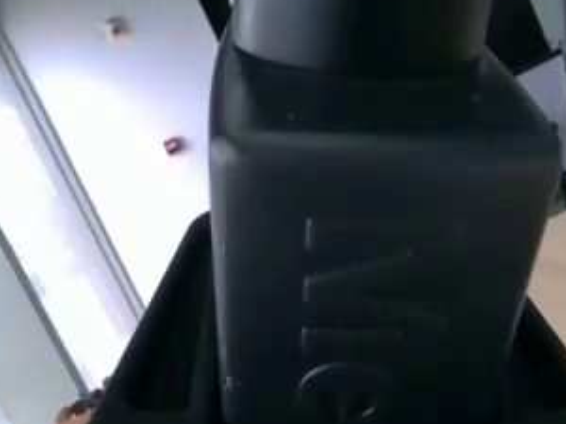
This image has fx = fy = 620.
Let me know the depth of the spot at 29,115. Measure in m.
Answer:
The spot at 29,115 sits about 3.499 meters away.
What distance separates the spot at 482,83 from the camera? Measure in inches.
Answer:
2.7 inches or so.
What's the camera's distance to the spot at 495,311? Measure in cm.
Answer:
Close to 6.8 centimeters.
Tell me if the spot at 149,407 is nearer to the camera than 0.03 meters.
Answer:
No
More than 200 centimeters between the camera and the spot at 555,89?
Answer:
No
